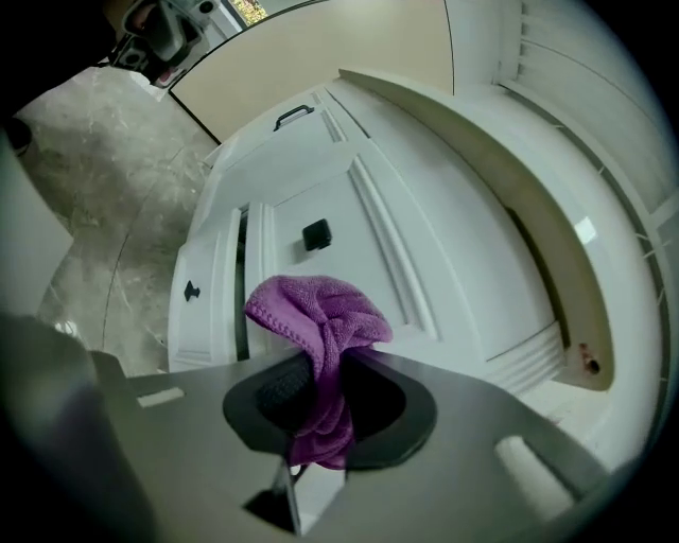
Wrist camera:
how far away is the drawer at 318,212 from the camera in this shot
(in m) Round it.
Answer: Approx. 0.18 metres.
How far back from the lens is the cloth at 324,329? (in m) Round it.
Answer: Approx. 0.10 metres.
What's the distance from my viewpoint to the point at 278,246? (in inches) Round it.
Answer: Approx. 7 inches.
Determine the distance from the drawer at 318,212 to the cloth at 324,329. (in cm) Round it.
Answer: Approx. 13 centimetres.
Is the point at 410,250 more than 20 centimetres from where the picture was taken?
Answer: No.
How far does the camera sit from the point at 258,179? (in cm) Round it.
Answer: Approx. 27 centimetres.
